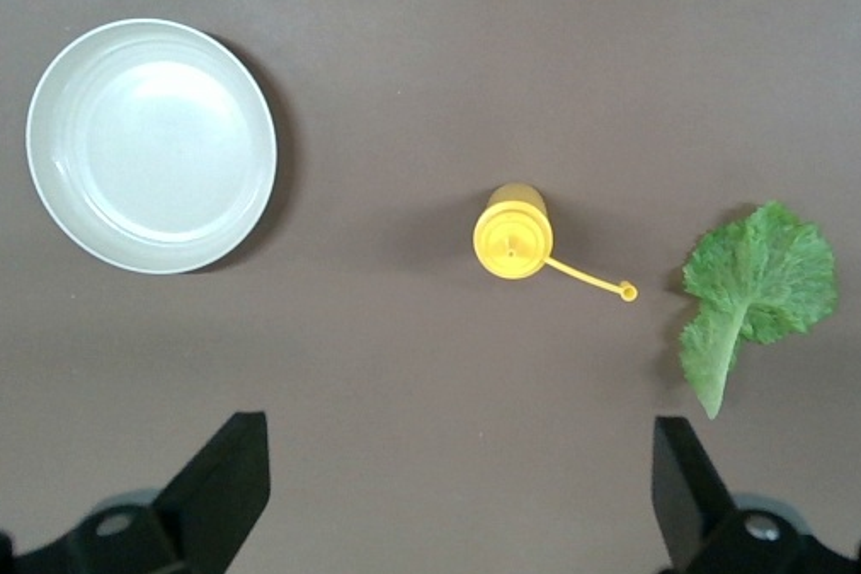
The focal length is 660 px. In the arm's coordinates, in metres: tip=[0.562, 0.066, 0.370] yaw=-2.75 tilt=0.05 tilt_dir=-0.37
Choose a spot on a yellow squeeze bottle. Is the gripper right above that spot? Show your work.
Yellow squeeze bottle: at (513, 232)
Spot straight below the gripper: (501, 263)
Gap right in the picture ≈ 0.007 m
Gap up in the picture ≈ 0.019 m
Picture right, in the arm's axes = (cos(yaw), sin(yaw)) = (cos(-2.75), sin(-2.75)) = (-0.924, -0.382)
Picture up, in the arm's axes = (-sin(yaw), cos(yaw)) = (0.382, -0.924)
Move = gap right × picture right + gap up × picture up = 0.007 × (-0.924, -0.382) + 0.019 × (0.382, -0.924) = (0.001, -0.020) m
New position = tip + move = (0.562, 0.066) + (0.001, -0.020) = (0.563, 0.046) m
Distance to move = √(0.001² + (-0.020)²) = 0.02002 m
Lined up (within 0.02 m)? 0.02002 ≥ 0.02, so no
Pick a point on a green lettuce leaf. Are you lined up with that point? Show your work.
Green lettuce leaf: at (756, 285)
Spot straight below the gripper: (501, 263)
Gap right in the picture ≈ 0.192 m
Gap up in the picture ≈ -0.045 m
Picture right, in the arm's axes = (cos(yaw), sin(yaw)) = (cos(-2.75), sin(-2.75)) = (-0.924, -0.382)
Picture up, in the arm's axes = (-sin(yaw), cos(yaw)) = (0.382, -0.924)
Move = gap right × picture right + gap up × picture up = 0.192 × (-0.924, -0.382) + (-0.045) × (0.382, -0.924) = (-0.195, -0.032) m
New position = tip + move = (0.562, 0.066) + (-0.195, -0.032) = (0.367, 0.034) m
Distance to move = √((-0.195)² + (-0.032)²) = 0.198 m
Lined up (within 0.02 m)? 0.198 ≥ 0.02, so no
